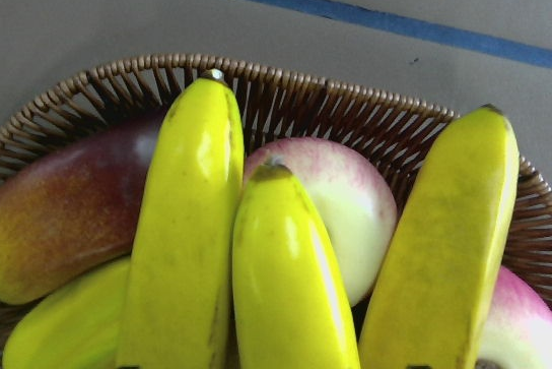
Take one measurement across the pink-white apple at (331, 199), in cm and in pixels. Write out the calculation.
Actual size: about 6.4 cm
Opposite edges: (280, 139), (382, 258)
Size in the image = sqrt((382 - 280)^2 + (258 - 139)^2) = 157 px
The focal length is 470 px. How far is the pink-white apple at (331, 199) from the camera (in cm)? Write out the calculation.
Depth = focal length * actual size / size in the image = 470 * 6.4 / 157 = 19.2 cm
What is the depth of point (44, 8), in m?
0.256
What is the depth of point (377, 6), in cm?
25.7
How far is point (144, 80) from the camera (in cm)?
22.4
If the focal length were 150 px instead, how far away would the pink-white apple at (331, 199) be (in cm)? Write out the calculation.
Depth = focal length * actual size / size in the image = 150 * 6.4 / 157 = 6.1 cm
